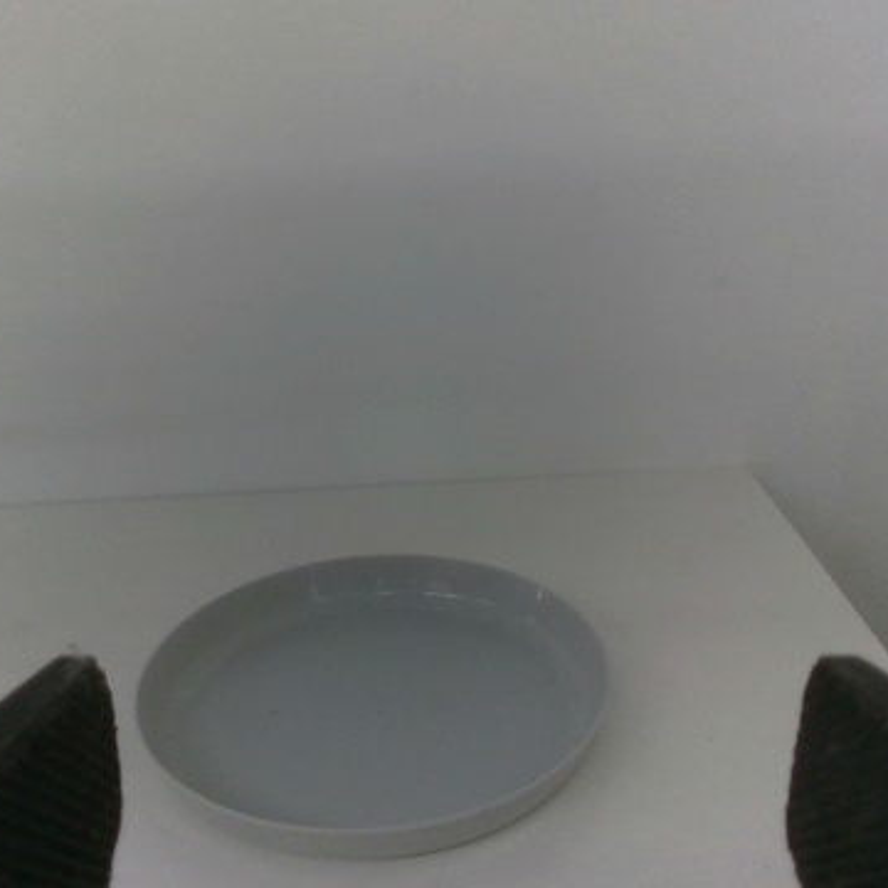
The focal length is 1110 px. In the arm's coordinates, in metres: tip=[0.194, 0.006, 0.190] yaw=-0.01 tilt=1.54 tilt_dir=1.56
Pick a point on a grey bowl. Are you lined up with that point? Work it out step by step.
Grey bowl: at (378, 701)
Going straight down, the gripper lands: below the picture
Offset right in the picture ≈ -0.018 m
Offset up in the picture ≈ 0.286 m
Picture right, in the arm's axes = (cos(yaw), sin(yaw)) = (cos(-0.01), sin(-0.01)) = (1.000, -0.010)
Picture up, in the arm's axes = (-sin(yaw), cos(yaw)) = (0.010, 1.000)
Move = offset right × picture right + offset up × picture up = -0.018 × (1.000, -0.010) + 0.286 × (0.010, 1.000) = (-0.015, 0.286) m
Target = tip + move = (0.194, 0.006) + (-0.015, 0.286) = (0.179, 0.292) m
Distance to move = √((-0.015)² + 0.286²) = 0.286 m
Lined up (within 0.02 m)? 0.286 ≥ 0.02, so no
